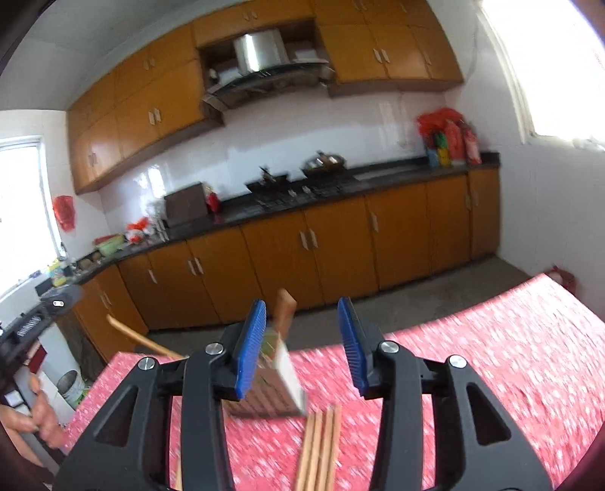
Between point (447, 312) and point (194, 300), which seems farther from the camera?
point (194, 300)

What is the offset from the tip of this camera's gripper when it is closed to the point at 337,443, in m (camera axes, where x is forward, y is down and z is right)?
(0.099, 0.232, 0.047)

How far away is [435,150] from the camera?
5.128 ft

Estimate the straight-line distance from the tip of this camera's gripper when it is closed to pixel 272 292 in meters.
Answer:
1.412

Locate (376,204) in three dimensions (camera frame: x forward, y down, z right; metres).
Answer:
(1.324, -0.245, 0.441)

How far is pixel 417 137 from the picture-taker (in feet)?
5.573

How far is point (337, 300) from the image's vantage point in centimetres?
154.3

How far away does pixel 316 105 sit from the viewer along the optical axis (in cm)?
163.4

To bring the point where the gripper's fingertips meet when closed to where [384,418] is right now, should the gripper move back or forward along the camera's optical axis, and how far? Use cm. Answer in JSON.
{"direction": "back", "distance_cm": 7.9}

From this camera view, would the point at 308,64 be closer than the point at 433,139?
Yes

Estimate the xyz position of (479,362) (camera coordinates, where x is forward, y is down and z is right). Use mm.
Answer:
(269, 195, 296)

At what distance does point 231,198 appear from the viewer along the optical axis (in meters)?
1.854

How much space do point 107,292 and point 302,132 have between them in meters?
1.964

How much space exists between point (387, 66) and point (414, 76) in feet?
0.735

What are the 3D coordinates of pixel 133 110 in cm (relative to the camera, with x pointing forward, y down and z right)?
(123.8, -106.3, -132.1)

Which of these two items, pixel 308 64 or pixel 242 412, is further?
pixel 308 64

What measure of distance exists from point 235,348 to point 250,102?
1958 millimetres

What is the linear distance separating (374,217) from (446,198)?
53.7 centimetres

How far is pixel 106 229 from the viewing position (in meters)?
1.878

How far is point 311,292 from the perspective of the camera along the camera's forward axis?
1.508 meters

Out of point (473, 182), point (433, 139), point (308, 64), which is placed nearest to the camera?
point (308, 64)

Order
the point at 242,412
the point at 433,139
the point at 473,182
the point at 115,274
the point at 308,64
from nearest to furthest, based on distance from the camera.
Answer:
the point at 242,412 → the point at 308,64 → the point at 473,182 → the point at 115,274 → the point at 433,139

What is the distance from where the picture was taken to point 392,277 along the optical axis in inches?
58.69

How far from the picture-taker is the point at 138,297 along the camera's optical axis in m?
1.517

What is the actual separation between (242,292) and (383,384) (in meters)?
1.513

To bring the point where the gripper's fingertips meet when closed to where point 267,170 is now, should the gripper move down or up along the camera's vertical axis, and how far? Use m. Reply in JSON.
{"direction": "up", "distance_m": 0.521}

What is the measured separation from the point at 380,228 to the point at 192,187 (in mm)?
1512
